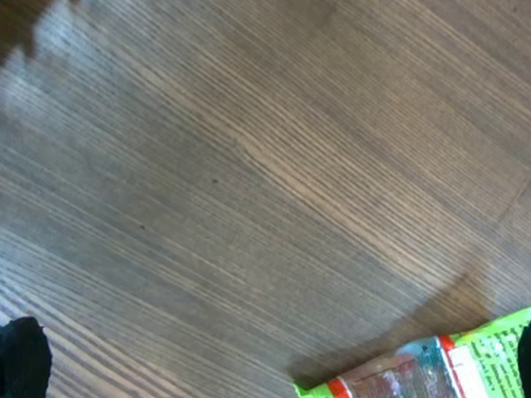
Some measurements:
From what the wrist cam shows, up or down to be dead-on the packet at [439, 388]? Answer in a sentence.

From the wrist cam's viewpoint, getting the tool on the packet at [439, 388] means going down.

Does the packet at [439, 388] lie left or right of the jaws? Answer in a sentence.

With respect to the fingers, the packet at [439, 388] is located on the right.

How deep is the packet at [439, 388] relative to the fingertips, in the gripper's pointing direction, in inches? Answer in a sentence.

In the gripper's forward direction, the gap from the tips to the packet at [439, 388] measures 4.6 inches.

